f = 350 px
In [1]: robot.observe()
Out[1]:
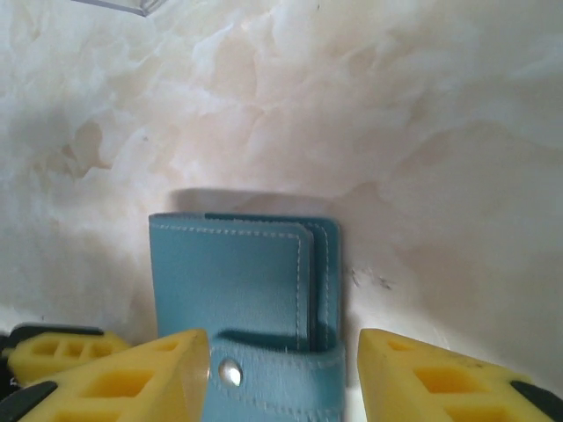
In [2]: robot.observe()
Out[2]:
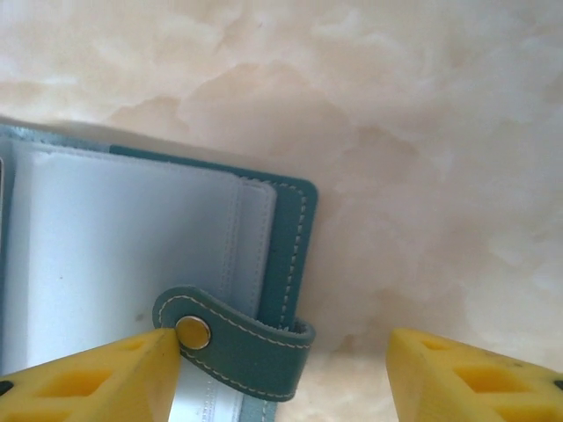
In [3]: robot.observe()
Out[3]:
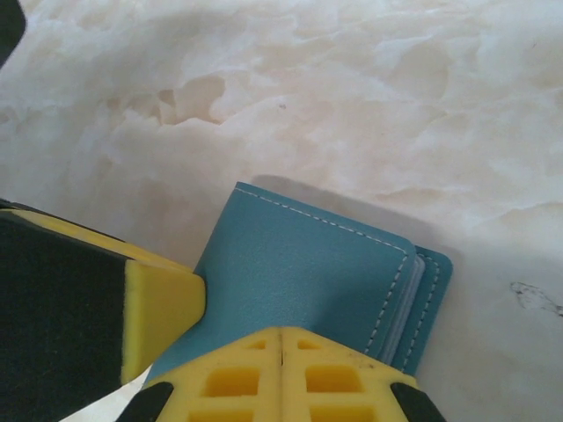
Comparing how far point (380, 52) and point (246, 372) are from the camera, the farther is point (380, 52).
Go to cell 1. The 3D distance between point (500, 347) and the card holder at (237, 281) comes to 7.7 centimeters.
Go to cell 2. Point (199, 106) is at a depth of 9.6 centimeters.
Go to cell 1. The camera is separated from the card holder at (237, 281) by 10.7 centimeters.
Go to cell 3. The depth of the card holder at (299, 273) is 11.1 centimeters.
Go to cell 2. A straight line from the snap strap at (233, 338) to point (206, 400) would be 3.3 centimeters long.
